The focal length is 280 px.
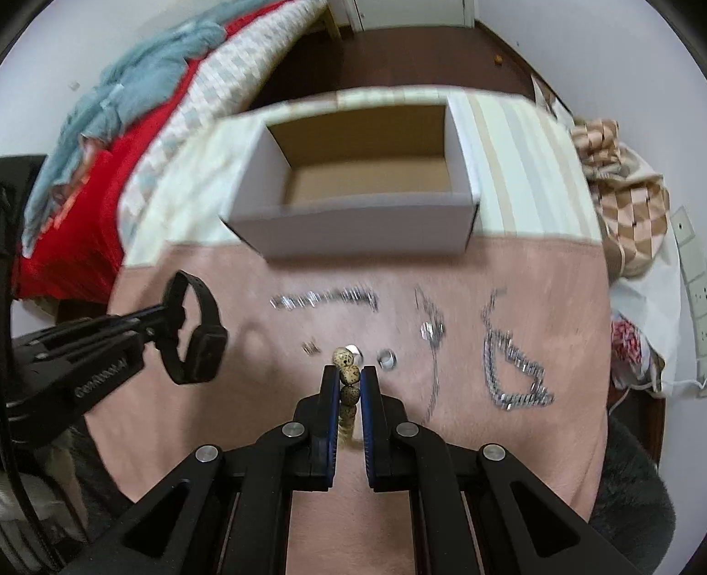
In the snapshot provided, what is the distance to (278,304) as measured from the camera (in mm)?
230

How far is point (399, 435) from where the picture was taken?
6.9 cm

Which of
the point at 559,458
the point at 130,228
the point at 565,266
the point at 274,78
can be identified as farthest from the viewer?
the point at 274,78

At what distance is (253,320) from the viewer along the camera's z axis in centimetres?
23.0

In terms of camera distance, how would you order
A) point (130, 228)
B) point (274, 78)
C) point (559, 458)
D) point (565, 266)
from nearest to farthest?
point (559, 458) → point (565, 266) → point (130, 228) → point (274, 78)

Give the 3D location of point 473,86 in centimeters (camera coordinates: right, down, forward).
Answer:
(54.1, -91.4, 94.9)

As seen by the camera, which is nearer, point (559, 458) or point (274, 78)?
point (559, 458)

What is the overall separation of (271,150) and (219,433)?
0.267 meters

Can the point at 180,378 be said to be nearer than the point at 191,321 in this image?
Yes

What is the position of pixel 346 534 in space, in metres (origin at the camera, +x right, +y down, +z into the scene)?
(-0.005, 0.184, 0.150)

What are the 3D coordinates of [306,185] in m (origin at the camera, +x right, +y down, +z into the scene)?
(-0.047, -0.104, 0.272)

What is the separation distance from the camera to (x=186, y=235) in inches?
10.57

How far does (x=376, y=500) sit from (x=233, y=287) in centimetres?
21.9

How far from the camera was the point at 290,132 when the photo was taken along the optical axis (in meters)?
0.242

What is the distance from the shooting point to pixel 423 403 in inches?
7.04

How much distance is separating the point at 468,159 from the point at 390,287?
0.111m

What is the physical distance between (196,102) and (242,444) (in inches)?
24.59

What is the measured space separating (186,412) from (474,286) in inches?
10.85

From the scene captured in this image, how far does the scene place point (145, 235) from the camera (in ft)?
1.017

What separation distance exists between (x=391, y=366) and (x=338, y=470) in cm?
8.7

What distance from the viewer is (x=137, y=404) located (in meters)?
0.224

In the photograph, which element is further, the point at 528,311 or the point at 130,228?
the point at 130,228

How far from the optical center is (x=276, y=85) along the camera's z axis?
4.063ft
